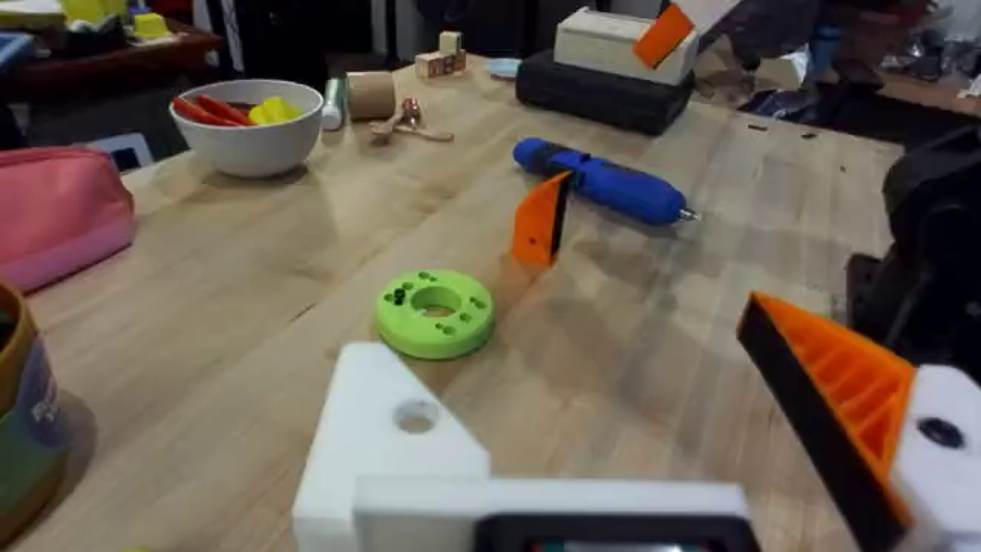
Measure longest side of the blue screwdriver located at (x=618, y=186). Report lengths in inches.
8.6 inches.
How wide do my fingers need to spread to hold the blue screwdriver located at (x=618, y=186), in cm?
4.2 centimetres.
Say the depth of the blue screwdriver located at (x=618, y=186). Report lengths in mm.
569 millimetres.
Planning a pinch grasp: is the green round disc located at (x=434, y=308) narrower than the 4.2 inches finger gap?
Yep.
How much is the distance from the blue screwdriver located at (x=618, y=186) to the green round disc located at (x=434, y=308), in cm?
24.8 centimetres.
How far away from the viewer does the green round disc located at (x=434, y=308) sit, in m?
0.441 metres.
